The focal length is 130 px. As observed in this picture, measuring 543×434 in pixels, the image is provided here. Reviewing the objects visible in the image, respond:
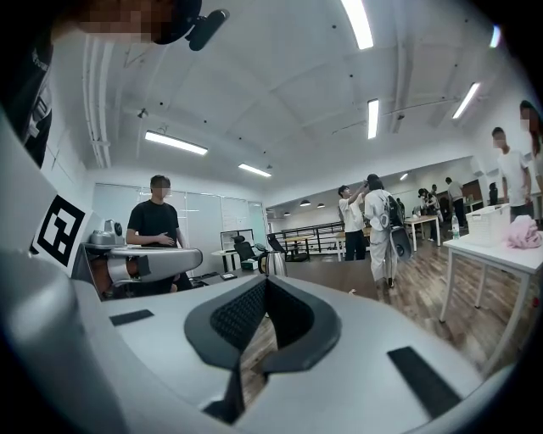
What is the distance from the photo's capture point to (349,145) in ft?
11.62

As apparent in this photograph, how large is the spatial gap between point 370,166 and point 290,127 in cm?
268.0

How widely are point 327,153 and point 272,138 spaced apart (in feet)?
6.60

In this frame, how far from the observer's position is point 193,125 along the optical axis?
2.42 m

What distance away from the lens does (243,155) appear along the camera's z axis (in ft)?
12.95

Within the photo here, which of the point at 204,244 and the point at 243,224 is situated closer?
the point at 204,244

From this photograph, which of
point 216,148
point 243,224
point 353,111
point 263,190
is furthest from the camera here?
point 263,190

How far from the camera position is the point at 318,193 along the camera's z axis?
4358mm

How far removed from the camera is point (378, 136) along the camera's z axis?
2.94 meters

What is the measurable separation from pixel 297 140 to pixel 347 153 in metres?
1.72

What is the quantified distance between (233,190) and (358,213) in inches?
149.12

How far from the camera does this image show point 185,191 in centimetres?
305.0

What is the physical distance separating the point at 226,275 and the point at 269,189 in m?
4.80

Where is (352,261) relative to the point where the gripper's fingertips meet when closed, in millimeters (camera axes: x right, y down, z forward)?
(733, 361, 865)

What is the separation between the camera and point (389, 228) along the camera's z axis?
1341mm

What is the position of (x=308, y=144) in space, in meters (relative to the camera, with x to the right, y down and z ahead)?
(1.288, -2.318, 3.856)

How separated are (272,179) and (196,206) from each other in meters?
3.33

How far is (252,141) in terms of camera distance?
346.8 centimetres

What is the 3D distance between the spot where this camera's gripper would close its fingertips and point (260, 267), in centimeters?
92.1

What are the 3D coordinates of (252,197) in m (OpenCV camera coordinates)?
(-0.685, -0.688, 5.060)

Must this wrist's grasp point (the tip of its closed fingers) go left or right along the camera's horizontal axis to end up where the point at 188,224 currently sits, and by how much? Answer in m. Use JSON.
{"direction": "left", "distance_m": 2.086}

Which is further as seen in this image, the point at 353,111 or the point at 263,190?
the point at 263,190

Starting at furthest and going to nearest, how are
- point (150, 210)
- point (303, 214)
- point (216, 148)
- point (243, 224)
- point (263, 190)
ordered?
point (303, 214), point (263, 190), point (243, 224), point (216, 148), point (150, 210)

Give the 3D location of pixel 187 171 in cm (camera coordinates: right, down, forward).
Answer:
(-230.7, -120.8, 317.8)

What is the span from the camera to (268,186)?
5564mm

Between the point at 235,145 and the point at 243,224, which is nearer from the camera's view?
the point at 235,145

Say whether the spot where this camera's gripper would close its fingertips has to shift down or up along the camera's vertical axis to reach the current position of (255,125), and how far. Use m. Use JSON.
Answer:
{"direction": "up", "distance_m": 2.343}
